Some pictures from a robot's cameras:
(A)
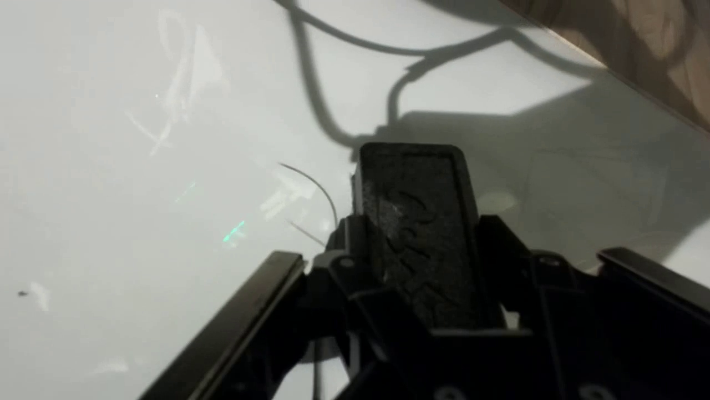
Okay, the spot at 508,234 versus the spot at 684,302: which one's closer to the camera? spot at 684,302
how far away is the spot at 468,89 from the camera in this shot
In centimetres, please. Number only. 44.4
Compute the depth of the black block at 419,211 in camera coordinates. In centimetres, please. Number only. 16.7
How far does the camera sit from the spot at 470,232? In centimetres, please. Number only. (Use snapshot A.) 16.0
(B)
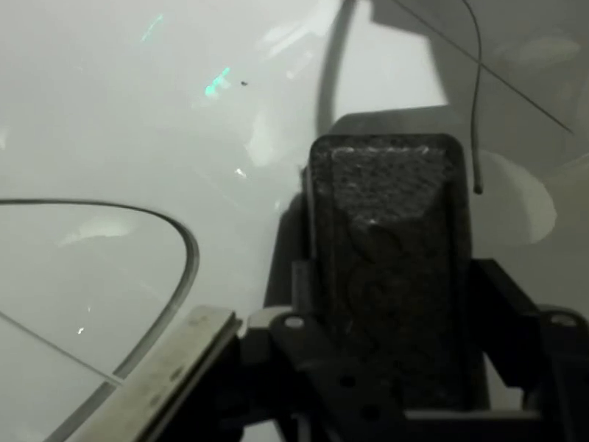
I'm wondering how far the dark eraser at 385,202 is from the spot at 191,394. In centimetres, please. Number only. 8.8
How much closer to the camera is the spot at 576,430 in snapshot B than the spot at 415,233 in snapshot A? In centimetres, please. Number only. 8.0
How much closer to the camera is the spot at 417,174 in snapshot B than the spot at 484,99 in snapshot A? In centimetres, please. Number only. 28.0
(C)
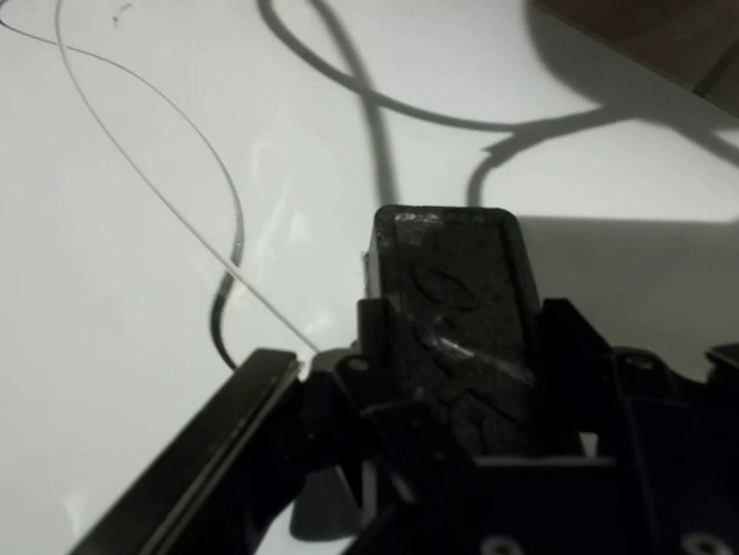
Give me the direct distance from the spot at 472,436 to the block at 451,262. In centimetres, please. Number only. 5.7
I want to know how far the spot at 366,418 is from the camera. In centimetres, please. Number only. 10.2
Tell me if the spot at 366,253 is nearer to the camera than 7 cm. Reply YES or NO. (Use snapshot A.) NO.
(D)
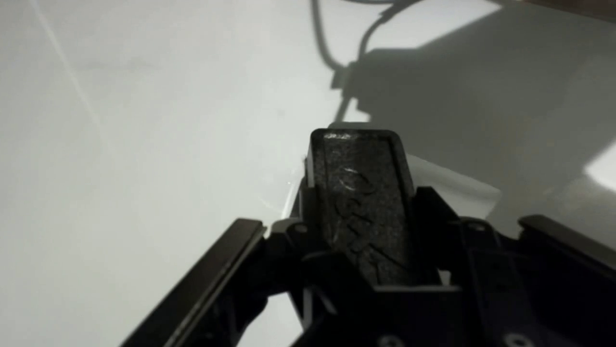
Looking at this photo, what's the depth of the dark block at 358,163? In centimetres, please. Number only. 17.8
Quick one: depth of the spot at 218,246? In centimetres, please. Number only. 11.0
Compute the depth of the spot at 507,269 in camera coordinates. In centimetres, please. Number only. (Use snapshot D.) 9.6
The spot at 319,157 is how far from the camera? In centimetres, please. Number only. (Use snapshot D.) 17.8
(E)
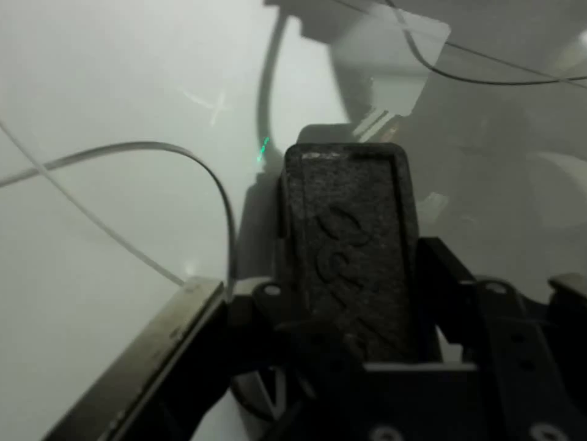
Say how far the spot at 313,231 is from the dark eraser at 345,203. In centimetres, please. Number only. 1.8
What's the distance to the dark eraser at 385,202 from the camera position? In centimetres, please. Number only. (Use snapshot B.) 16.3
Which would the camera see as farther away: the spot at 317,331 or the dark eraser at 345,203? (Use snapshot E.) dark eraser at 345,203
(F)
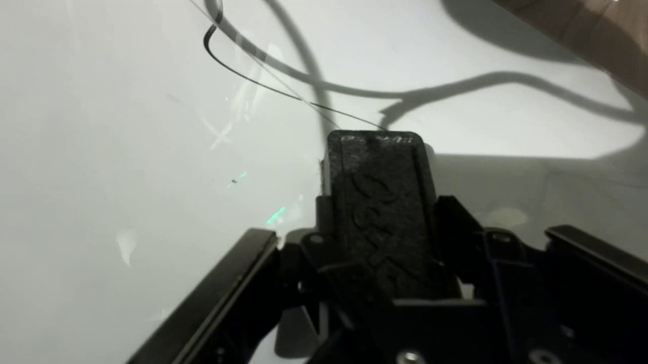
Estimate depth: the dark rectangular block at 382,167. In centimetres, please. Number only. 18.0
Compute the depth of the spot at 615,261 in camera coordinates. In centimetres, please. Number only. 11.1
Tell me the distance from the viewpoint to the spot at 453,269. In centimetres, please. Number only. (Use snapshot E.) 14.2
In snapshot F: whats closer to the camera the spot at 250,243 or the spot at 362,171 spot at 250,243
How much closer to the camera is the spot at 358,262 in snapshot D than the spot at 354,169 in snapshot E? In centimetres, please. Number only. 3.0
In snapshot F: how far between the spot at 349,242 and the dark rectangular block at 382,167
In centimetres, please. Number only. 4.3
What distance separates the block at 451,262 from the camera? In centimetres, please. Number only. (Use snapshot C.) 18.0
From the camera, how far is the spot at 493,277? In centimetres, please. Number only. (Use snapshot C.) 17.8
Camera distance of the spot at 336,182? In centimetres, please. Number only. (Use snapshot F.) 17.2
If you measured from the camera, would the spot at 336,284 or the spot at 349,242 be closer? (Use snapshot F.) spot at 336,284
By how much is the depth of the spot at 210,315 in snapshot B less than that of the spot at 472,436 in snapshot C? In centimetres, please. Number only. 2.6
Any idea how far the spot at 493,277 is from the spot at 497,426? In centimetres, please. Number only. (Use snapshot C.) 5.0
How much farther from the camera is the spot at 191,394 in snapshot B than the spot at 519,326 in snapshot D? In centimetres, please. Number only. 2.4
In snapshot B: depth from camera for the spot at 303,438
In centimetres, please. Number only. 10.7
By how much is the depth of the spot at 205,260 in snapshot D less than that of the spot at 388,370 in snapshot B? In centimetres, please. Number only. 5.1
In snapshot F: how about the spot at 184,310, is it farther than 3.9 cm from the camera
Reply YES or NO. YES.
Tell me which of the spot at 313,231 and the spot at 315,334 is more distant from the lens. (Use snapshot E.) spot at 313,231
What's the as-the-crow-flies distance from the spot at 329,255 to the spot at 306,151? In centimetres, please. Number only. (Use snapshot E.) 4.3
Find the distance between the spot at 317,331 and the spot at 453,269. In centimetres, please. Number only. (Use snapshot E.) 6.4
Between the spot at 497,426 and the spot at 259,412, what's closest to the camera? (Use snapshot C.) spot at 259,412
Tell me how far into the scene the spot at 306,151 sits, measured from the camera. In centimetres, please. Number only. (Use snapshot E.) 17.9
